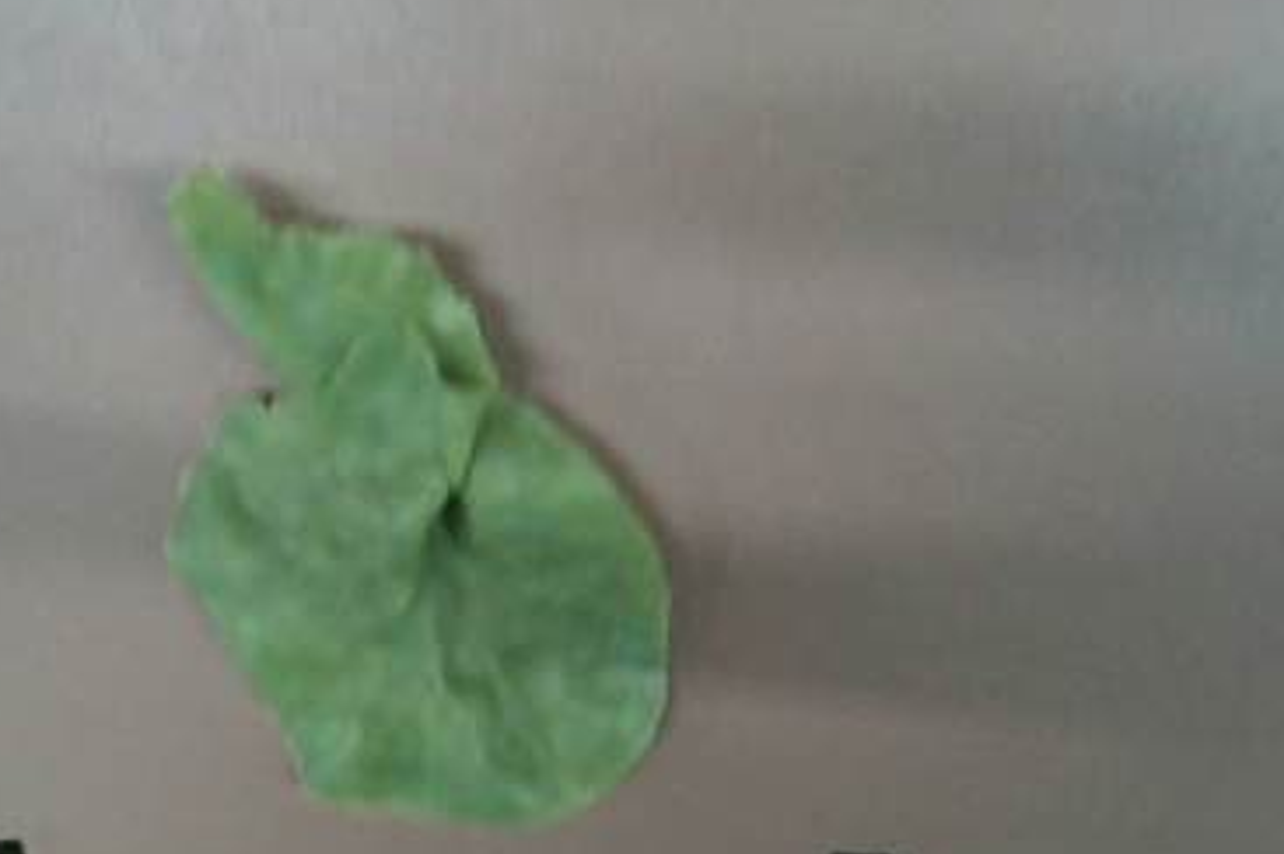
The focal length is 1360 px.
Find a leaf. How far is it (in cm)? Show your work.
Location: (414, 565)
Endpoints: (182, 184), (573, 811)
Size in the image = sqrt((573 - 182)**2 + (811 - 184)**2) = 739 px
Real size ~ 15.7 cm
Distance from the camera = focal length * real size / size in the image = 1360 * 15.7 / 739 = 28.9 cm
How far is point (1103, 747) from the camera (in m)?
0.29
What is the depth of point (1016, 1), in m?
0.26
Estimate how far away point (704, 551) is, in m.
0.29
